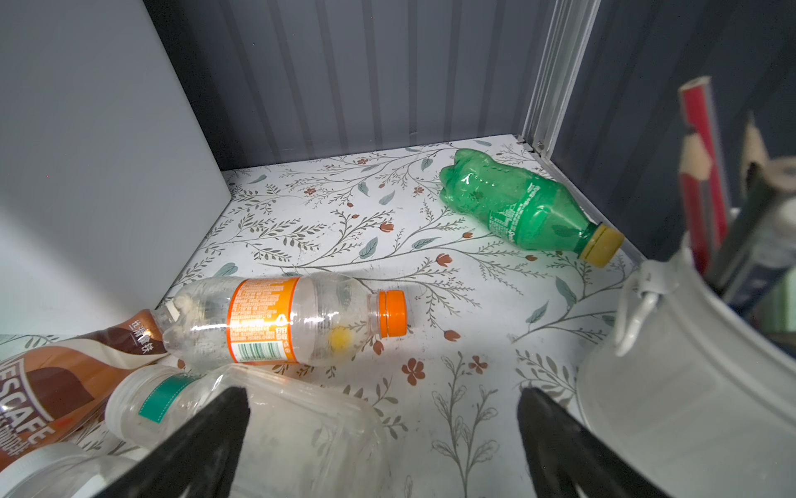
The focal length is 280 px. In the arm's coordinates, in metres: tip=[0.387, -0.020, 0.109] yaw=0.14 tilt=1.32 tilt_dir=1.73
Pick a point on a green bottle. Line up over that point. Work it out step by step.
Green bottle: pixel (529, 210)
Where the gripper would land: (392, 475)
Offset right in the image ≈ 0.125 m
Offset up in the image ≈ 0.158 m
Image right, in the arm's axes = (cos(yaw), sin(yaw)) = (cos(0.14), sin(0.14)) = (0.990, 0.140)
Image up, in the arm's axes = (-sin(yaw), cos(yaw)) = (-0.140, 0.990)
Move = offset right · image right + offset up · image up = 0.125 · (0.990, 0.140) + 0.158 · (-0.140, 0.990) = (0.102, 0.174) m
Goal = tip + move = (0.387, -0.020) + (0.102, 0.174) = (0.489, 0.154) m
Length of the move = √(0.102² + 0.174²) = 0.202 m
Already lined up (within 0.02 m)? 0.202 ≥ 0.02, so no
